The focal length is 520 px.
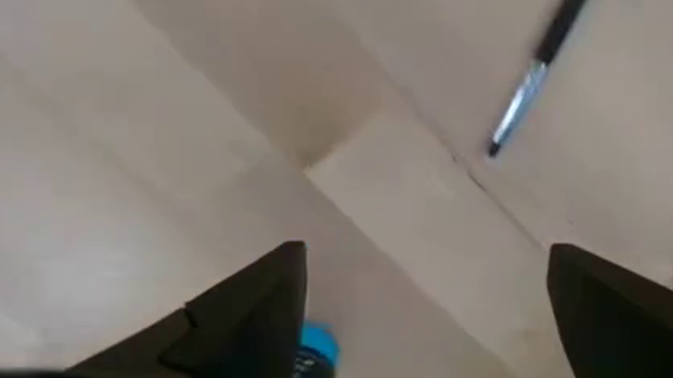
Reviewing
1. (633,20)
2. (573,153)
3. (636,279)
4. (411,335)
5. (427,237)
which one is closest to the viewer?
(636,279)

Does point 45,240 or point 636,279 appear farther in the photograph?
point 45,240

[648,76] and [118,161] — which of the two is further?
[118,161]

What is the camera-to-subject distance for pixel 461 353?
0.23 meters

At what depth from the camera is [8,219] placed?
0.21 m

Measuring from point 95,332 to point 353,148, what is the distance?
0.468 feet

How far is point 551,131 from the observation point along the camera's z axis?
17.8 cm

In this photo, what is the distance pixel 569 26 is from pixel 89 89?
0.534 feet

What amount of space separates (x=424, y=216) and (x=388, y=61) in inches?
2.38

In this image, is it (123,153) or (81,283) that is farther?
(81,283)

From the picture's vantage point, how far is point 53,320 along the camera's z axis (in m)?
0.24

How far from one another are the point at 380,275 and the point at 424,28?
0.10m

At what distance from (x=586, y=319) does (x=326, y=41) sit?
0.396 feet

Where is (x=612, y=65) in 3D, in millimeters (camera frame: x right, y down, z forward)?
(92, -42, 166)

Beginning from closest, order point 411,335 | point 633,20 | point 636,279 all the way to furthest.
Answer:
point 636,279 < point 633,20 < point 411,335

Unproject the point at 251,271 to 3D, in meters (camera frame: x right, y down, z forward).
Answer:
(-0.014, 0.014, 0.090)

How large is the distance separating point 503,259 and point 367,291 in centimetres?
5.6

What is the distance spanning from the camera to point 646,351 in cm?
7.0

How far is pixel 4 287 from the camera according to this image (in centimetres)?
23.0

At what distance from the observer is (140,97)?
7.37 inches

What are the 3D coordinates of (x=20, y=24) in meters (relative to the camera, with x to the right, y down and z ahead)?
(-0.104, -0.054, 0.180)

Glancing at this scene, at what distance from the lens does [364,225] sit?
20.2 centimetres

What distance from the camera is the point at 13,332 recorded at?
24.1 centimetres
